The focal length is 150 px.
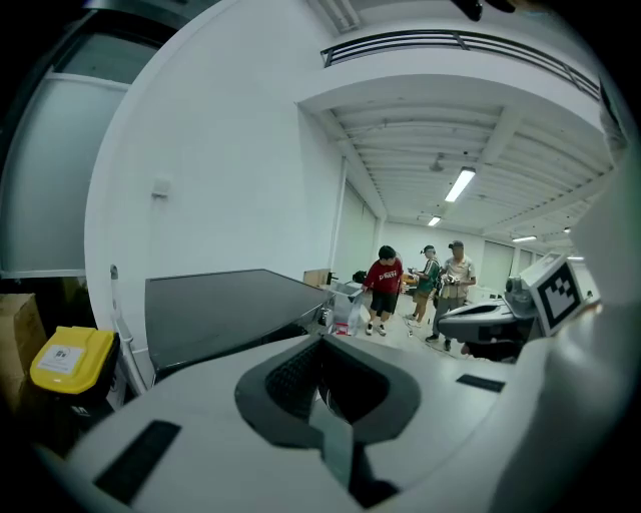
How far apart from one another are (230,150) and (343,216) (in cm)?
229.2

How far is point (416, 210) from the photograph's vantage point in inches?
173.52

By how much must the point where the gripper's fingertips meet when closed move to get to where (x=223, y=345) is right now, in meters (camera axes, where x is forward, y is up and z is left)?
(0.122, -0.102, 0.183)

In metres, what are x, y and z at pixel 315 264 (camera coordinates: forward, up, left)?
(1.953, -0.037, 0.037)

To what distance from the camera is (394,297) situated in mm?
2304

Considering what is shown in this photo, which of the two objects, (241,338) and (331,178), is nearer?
(241,338)

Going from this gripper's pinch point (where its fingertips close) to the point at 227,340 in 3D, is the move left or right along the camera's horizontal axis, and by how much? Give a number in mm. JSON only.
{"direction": "left", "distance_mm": 184}

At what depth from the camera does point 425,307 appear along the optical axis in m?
2.742

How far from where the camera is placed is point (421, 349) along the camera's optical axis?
196.4 centimetres

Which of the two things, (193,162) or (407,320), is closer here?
(193,162)

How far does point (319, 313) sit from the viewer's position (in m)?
0.498

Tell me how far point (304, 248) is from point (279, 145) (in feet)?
3.450

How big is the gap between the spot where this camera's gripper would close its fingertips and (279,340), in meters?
0.282

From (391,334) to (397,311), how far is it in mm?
1298

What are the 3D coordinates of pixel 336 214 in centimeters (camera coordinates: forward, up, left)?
(219.0, 69.1, -25.6)

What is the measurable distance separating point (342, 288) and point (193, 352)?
7.058ft

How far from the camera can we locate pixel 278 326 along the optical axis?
336 millimetres

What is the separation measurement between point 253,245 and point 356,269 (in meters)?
3.541

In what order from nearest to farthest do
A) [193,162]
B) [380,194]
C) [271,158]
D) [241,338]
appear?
[241,338], [193,162], [271,158], [380,194]

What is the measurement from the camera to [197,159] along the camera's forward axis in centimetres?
62.2

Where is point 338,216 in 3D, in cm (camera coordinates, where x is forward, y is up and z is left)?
(219.3, 66.2, -28.6)

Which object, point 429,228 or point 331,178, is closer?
point 331,178

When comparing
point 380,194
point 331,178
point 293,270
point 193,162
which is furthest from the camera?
point 380,194

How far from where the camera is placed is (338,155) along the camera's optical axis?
6.317 ft

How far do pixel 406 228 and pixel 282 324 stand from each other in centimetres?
587.3

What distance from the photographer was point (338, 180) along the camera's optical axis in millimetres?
2074

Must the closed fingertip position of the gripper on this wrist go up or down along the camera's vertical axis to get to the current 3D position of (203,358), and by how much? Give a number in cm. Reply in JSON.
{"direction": "down", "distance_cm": 10.9}
